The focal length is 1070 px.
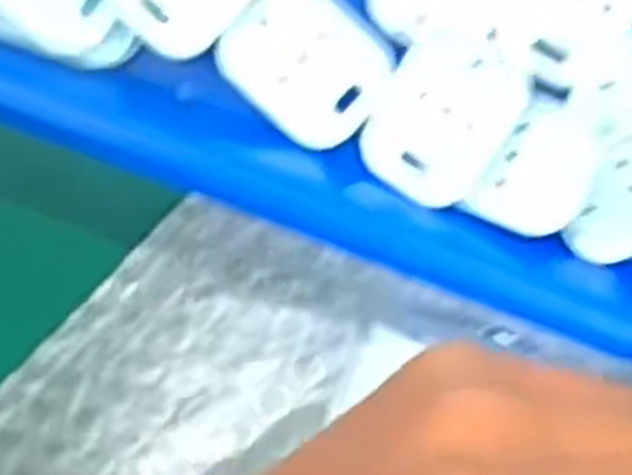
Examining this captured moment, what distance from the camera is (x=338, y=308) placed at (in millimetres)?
268

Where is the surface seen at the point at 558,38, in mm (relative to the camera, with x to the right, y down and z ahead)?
(57, -46, 250)

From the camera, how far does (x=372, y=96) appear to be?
0.254 meters

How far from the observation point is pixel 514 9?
25.0cm

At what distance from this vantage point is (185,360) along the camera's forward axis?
270 millimetres

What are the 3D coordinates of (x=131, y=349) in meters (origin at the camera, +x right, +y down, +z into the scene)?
(-0.047, 0.028, 0.268)

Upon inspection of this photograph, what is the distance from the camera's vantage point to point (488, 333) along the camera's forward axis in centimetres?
25.9

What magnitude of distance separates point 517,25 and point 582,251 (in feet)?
0.183

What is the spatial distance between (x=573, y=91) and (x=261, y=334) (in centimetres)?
9.6

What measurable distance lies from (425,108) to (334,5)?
0.032 metres

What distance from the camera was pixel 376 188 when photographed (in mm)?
255

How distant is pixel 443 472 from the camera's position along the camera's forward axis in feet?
0.508

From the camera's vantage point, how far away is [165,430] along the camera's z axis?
271 millimetres

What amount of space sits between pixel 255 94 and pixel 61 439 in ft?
0.333

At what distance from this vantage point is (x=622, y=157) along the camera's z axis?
24.8cm

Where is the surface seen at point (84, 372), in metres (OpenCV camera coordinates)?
(-0.059, 0.034, 0.268)

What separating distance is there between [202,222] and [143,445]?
0.060m
